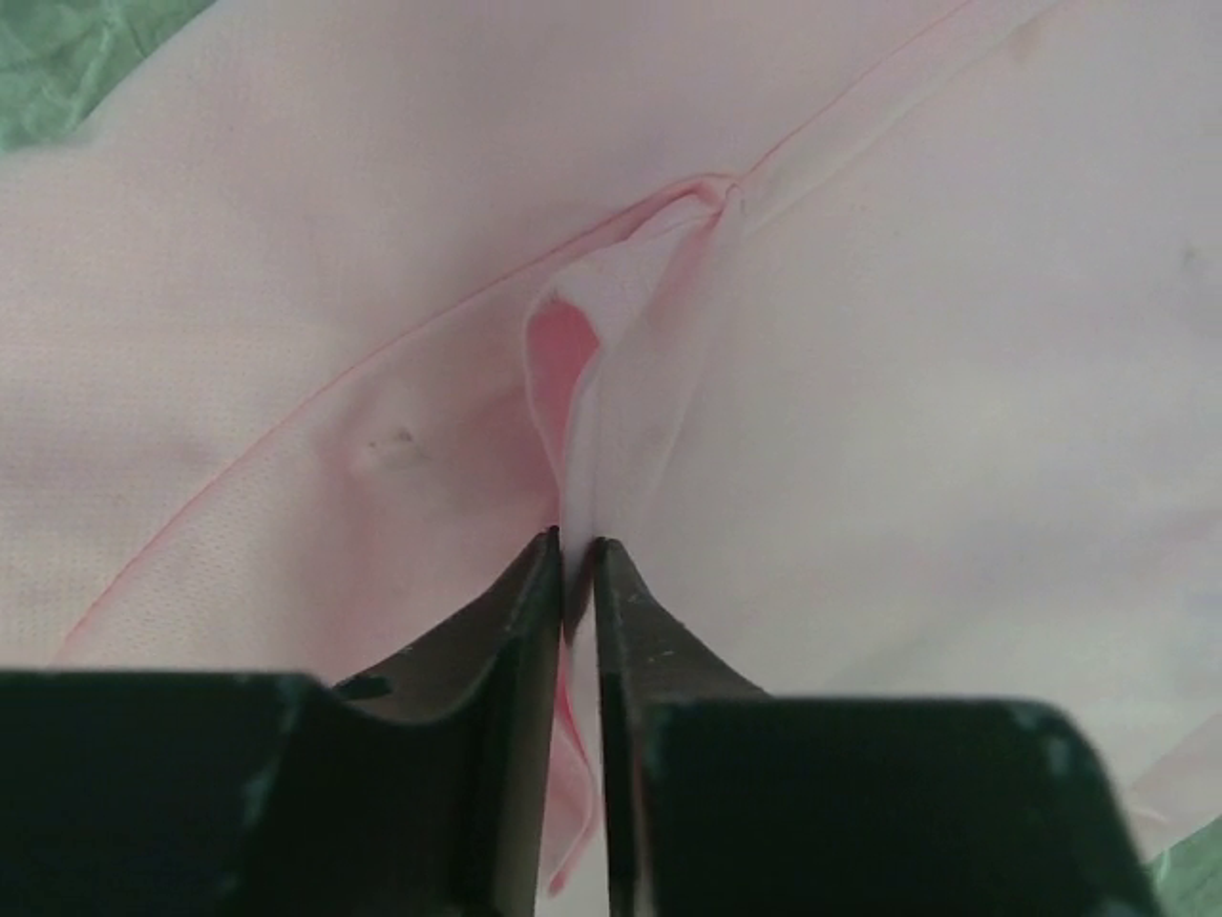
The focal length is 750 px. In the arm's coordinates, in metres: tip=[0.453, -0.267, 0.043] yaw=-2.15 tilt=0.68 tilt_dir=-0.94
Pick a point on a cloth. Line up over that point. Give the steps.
Cloth: at (867, 358)
Where the gripper would land: (569, 537)
Gap right in the image ≈ 0.079 m
Gap up in the image ≈ 0.033 m
Image right, in the arm's axes = (cos(yaw), sin(yaw)) = (cos(-2.15), sin(-2.15)) = (-0.547, -0.837)
Image up, in the arm's axes = (-sin(yaw), cos(yaw)) = (0.837, -0.547)
Move = gap right × image right + gap up × image up = 0.079 × (-0.547, -0.837) + 0.033 × (0.837, -0.547) = (-0.016, -0.084) m
New position = tip + move = (0.453, -0.267) + (-0.016, -0.084) = (0.437, -0.351) m
Distance to move = √((-0.016)² + (-0.084)²) = 0.086 m
Already lined up (within 0.02 m)? 0.086 ≥ 0.02, so no
